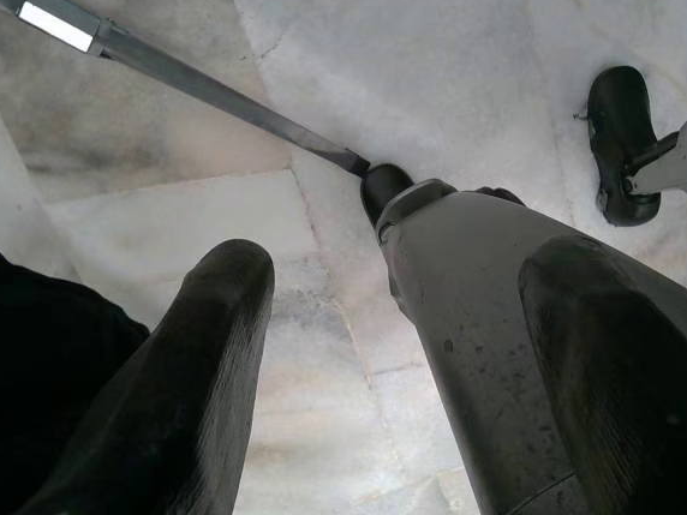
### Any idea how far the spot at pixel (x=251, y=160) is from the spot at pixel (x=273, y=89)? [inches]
3.4in

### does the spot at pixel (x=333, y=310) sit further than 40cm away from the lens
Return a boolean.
true

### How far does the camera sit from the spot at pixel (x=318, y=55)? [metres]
0.551m

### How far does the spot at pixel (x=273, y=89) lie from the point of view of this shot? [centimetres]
56.4cm

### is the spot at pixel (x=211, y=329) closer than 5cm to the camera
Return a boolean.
false

